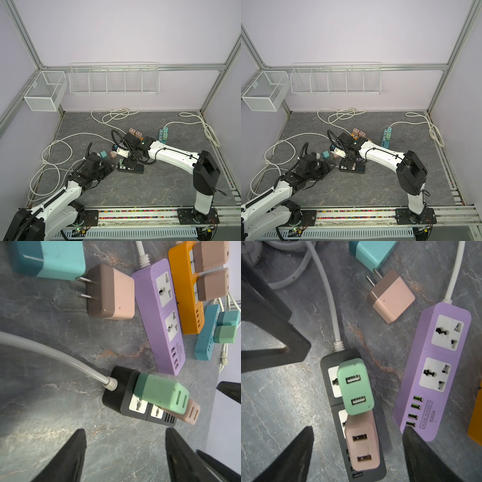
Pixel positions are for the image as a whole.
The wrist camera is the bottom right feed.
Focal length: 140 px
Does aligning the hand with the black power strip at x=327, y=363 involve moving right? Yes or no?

No

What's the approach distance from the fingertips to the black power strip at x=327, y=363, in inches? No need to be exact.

Approximately 3 inches

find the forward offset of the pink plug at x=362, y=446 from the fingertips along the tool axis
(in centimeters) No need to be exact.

Approximately 1 centimeter

